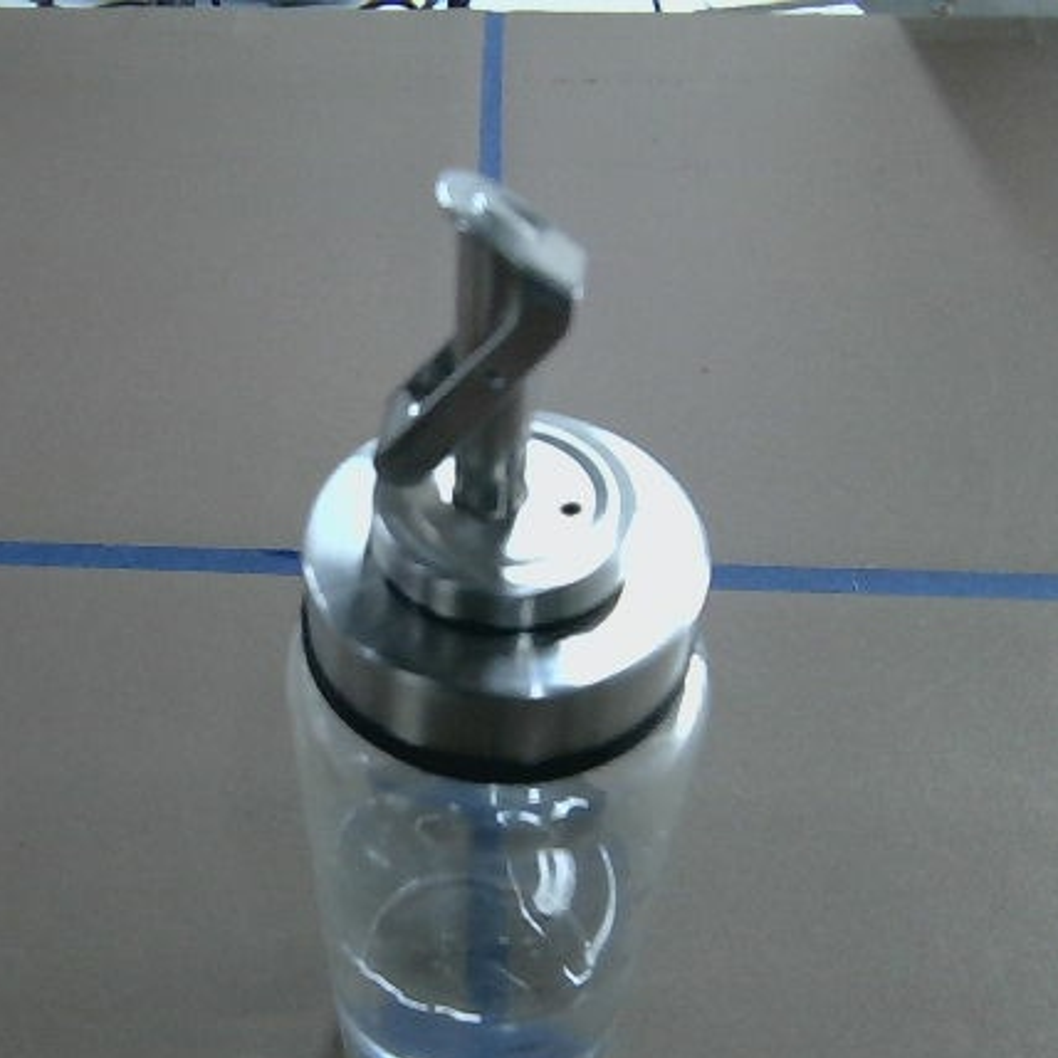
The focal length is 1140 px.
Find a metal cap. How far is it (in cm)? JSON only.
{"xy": [510, 562], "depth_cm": 13.2}
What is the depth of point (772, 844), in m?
0.30
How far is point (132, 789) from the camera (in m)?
0.31
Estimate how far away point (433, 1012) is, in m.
0.19
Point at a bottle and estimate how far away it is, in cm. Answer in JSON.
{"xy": [500, 661], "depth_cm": 13.2}
